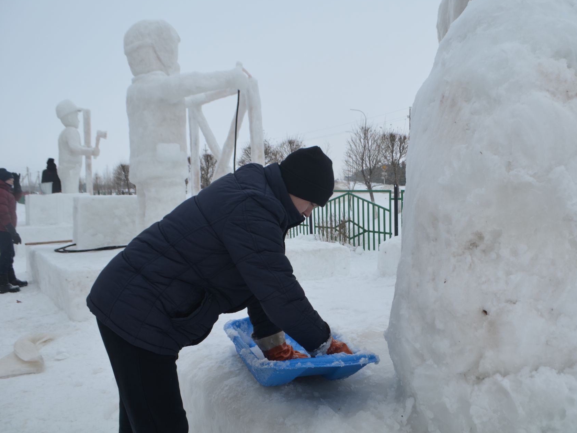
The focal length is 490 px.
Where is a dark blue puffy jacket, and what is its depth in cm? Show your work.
Location: (211, 268)
Endpoints: (94, 314), (302, 221)
Size in the image = √((302 - 94)² + (314 - 221)²) = 228 px
True size ≈ 78.4 cm
Distance from the camera = focal length · true size / size in the image = 490 · 78.4 / 228 = 168.5 cm
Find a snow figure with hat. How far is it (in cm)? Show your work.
Location: (163, 115)
Endpoints: (155, 220), (167, 22)
Size in the image = √((167 - 155)² + (220 - 22)²) = 198 px
True size ≈ 180.9 cm
Distance from the camera = focal length · true size / size in the image = 490 · 180.9 / 198 = 447.7 cm
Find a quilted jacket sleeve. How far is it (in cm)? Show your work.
Location: (271, 271)
Endpoints: (238, 206), (312, 349)
Size in the image = √((312 - 238)² + (349 - 206)²) = 161 px
True size ≈ 53.9 cm
Distance from the camera = focal length · true size / size in the image = 490 · 53.9 / 161 = 164.0 cm
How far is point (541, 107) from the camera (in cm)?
148.6
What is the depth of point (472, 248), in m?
1.550
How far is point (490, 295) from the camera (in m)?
1.520
